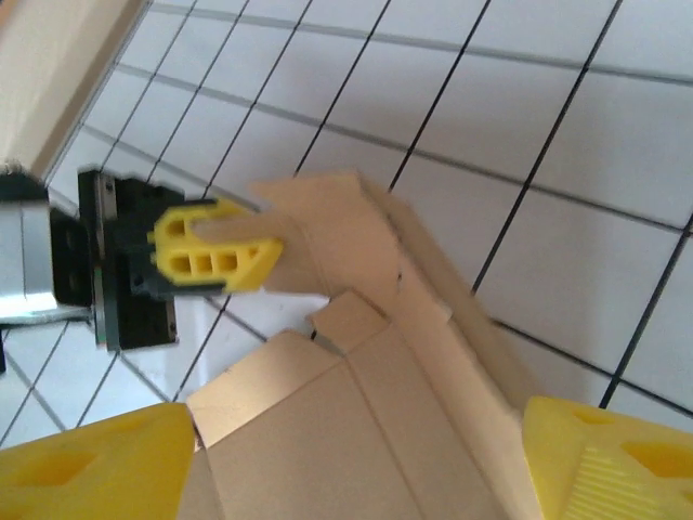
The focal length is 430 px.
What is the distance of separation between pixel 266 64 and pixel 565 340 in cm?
40.4

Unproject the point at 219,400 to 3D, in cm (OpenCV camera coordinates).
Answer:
(-10.9, 11.7, 36.7)

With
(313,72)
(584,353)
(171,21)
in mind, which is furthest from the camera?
(171,21)

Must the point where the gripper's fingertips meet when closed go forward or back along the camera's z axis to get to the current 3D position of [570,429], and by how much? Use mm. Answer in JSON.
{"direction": "back", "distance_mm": 19}

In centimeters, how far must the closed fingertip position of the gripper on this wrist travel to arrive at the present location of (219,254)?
15.2

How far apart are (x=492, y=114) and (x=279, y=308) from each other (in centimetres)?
23.7

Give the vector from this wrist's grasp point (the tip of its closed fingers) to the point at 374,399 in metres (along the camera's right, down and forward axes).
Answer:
(0.019, 0.065, 0.222)

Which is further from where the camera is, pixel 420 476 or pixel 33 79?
pixel 33 79

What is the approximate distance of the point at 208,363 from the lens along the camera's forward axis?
391 millimetres

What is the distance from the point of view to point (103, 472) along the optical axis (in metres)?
0.063

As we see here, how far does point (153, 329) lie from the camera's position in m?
0.238

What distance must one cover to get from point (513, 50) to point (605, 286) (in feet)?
0.668

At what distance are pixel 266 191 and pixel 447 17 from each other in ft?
0.986

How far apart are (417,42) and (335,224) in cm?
26.3

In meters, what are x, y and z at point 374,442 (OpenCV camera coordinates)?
(0.020, 0.128, 0.307)

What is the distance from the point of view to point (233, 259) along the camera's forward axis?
0.230m

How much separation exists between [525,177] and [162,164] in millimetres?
399

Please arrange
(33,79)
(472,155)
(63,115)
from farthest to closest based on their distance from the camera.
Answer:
(63,115)
(33,79)
(472,155)

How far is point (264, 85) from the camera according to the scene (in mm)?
462

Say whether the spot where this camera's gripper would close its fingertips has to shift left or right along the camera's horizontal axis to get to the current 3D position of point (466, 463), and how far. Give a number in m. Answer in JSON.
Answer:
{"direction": "right", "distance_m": 0.077}

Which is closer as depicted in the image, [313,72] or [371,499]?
[371,499]

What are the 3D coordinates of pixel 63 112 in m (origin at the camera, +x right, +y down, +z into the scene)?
(-0.452, -0.243, 0.677)

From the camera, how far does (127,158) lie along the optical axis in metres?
0.536

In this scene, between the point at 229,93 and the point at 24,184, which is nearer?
the point at 24,184

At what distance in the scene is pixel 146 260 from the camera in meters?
0.221

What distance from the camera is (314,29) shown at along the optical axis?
45.1 centimetres

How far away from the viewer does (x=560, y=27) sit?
0.332 metres
